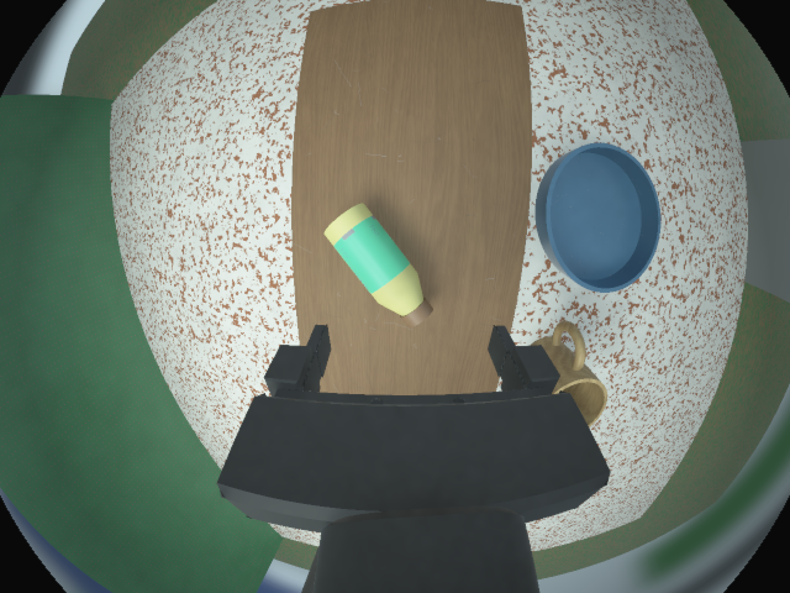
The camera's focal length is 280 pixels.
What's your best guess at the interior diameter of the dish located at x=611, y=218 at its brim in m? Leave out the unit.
0.136
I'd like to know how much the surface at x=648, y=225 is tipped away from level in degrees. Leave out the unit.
89
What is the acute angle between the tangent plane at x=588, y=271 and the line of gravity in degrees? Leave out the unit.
90
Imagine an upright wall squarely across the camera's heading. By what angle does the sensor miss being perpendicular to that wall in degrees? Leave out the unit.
20
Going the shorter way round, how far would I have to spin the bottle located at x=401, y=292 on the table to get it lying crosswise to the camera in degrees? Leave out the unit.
52
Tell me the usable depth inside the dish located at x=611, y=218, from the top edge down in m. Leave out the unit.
0.030
